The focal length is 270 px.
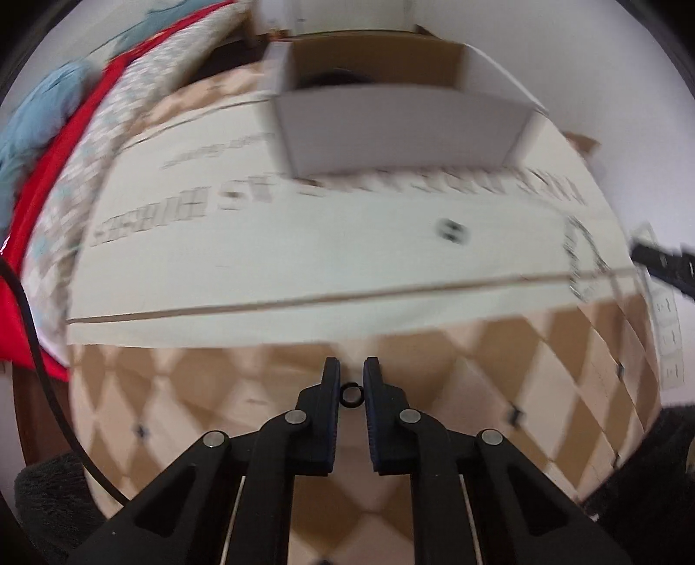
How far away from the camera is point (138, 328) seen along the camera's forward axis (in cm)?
14.5

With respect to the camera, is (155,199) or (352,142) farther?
(155,199)

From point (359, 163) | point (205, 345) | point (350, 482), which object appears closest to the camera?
point (350, 482)

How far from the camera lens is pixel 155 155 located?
201 mm

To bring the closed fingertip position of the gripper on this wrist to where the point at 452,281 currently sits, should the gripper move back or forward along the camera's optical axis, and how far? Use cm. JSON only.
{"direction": "forward", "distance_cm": 2.0}

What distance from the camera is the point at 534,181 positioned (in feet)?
0.58

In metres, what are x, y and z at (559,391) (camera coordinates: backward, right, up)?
(-0.127, 0.138, -0.064)

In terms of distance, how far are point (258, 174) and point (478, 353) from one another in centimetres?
19.5

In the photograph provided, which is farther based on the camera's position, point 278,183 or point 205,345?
point 278,183

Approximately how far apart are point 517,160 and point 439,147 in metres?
0.10

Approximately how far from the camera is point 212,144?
0.20m

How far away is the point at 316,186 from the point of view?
17.4cm

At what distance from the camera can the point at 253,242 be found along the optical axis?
16.2 centimetres

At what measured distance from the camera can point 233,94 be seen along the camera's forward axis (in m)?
0.23

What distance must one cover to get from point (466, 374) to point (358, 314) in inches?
2.77

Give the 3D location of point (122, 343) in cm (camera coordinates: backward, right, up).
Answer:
(-14.2, -16.8, -3.6)

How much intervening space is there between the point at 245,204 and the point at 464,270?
15.4 cm

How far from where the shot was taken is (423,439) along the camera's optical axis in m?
0.07

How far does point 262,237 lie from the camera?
0.16 metres

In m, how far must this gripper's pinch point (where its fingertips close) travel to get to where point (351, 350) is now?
0.01

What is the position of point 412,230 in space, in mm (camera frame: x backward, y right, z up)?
(-162, 40, 41)

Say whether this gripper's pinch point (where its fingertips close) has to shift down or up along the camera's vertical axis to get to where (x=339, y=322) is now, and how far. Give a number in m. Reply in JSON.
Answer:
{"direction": "up", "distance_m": 0.019}

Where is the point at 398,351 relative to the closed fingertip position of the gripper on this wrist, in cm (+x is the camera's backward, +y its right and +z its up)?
(-0.9, 2.7, 0.4)

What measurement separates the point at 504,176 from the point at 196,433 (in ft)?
0.95

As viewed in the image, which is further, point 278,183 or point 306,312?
point 278,183

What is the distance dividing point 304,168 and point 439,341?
13.9 centimetres

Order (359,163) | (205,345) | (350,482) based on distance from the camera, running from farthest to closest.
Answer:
(359,163) > (205,345) > (350,482)
